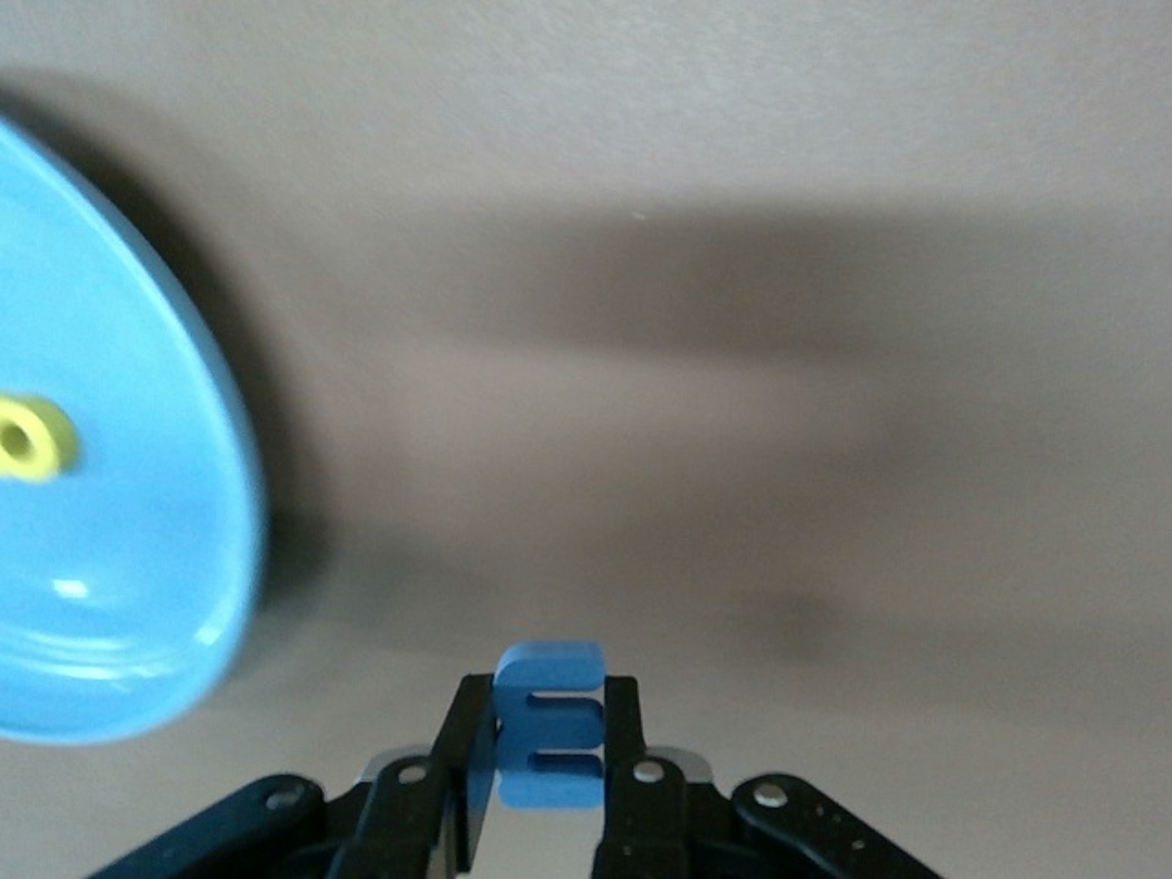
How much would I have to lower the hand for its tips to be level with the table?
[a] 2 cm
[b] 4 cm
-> [b] 4 cm
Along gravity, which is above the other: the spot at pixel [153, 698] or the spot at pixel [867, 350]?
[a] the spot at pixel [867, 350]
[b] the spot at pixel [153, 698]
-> [b] the spot at pixel [153, 698]
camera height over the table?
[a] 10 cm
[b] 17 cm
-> [b] 17 cm
